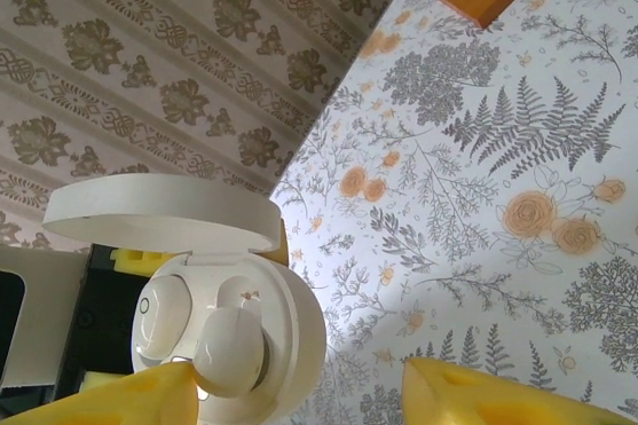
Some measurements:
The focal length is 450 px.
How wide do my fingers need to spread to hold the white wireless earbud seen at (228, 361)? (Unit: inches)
0.5

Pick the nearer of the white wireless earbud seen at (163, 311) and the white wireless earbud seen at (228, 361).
white wireless earbud seen at (228, 361)

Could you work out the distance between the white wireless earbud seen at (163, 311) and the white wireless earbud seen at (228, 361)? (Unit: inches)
1.1

